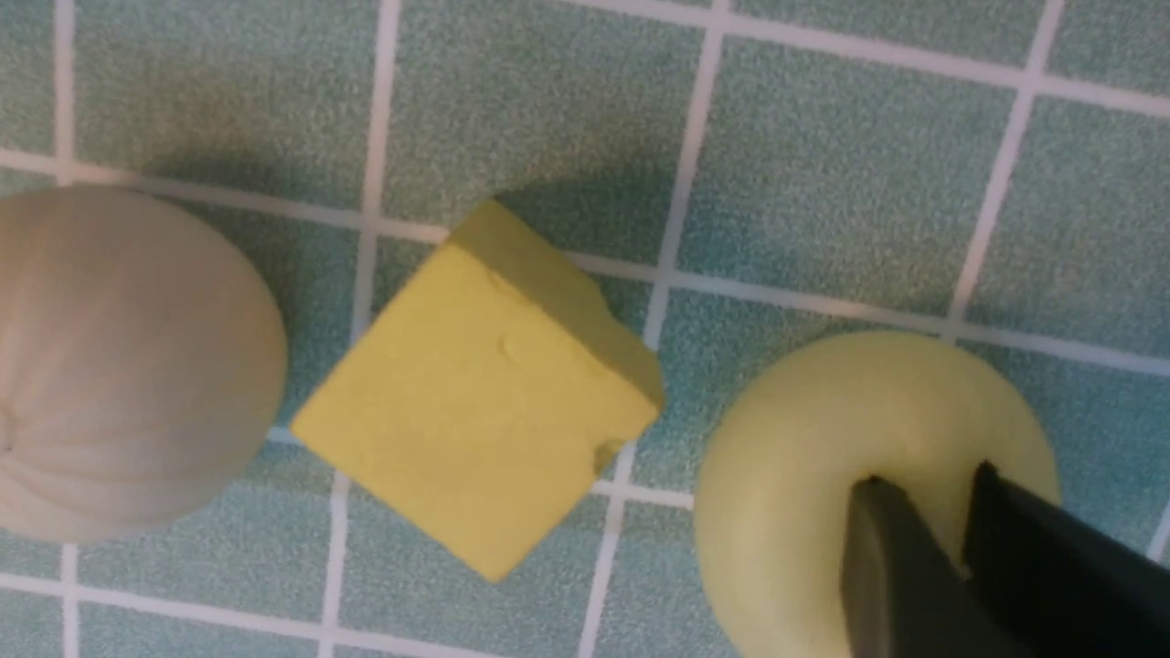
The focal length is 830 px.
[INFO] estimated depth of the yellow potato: 11 centimeters.
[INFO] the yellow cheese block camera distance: 10 centimeters.
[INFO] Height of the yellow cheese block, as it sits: 4 centimeters.
